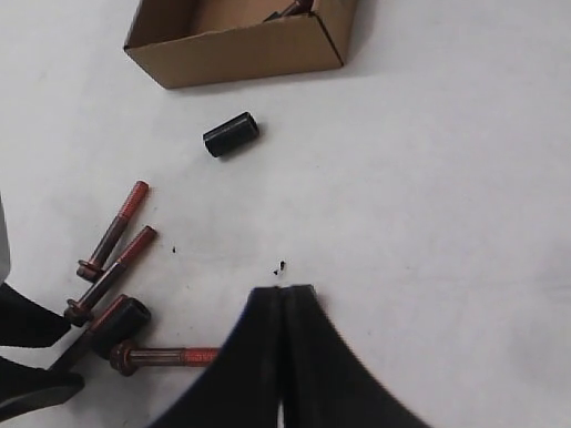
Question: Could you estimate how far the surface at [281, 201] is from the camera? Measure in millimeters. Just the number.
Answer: 317

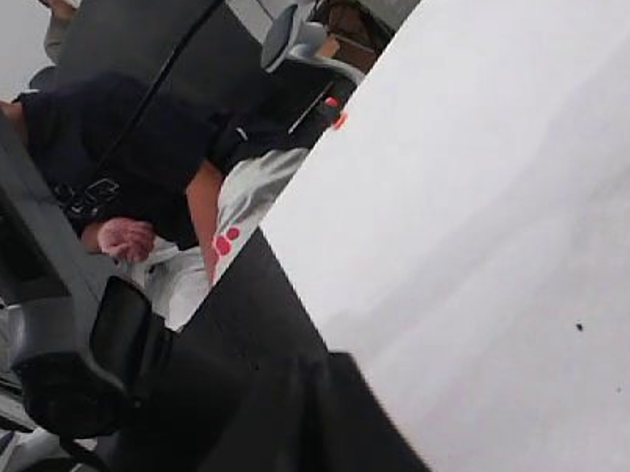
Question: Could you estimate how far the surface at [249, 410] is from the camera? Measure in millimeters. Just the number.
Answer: 99

